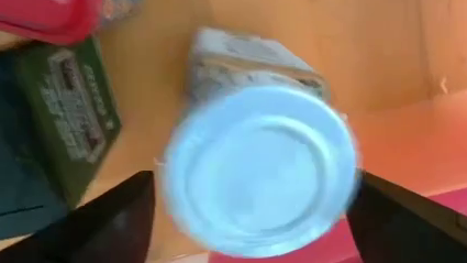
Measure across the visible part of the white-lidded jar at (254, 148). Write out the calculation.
True size ≈ 4.5 cm
Opposite edges: (177, 128), (356, 175)
Apparent size = √((356 - 177)² + (175 - 128)²) = 185 px
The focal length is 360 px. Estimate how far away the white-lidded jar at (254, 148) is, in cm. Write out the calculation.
Depth = focal length × true size / apparent size = 360 × 4.5 / 185 = 8.8 cm
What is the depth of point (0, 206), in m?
0.111
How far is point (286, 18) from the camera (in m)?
0.177
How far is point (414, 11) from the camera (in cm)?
17.9
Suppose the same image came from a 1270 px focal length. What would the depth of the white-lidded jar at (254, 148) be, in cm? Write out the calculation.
Depth = focal length × true size / apparent size = 1270 × 4.5 / 185 = 30.9 cm
